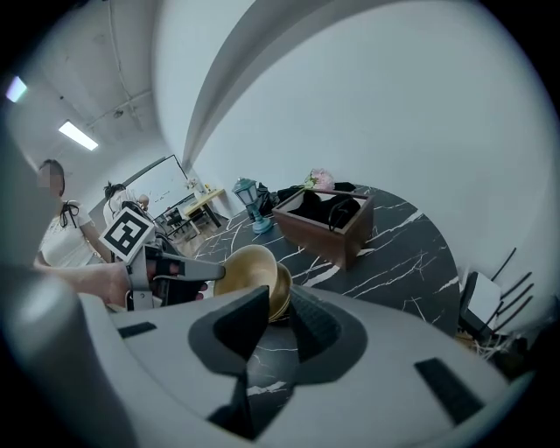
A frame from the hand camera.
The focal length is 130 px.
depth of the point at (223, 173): 136 cm
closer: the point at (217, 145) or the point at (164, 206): The point at (217, 145)
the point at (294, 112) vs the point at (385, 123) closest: The point at (385, 123)
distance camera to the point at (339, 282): 22 cm
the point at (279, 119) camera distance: 53 cm
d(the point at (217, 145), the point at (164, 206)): 204 cm
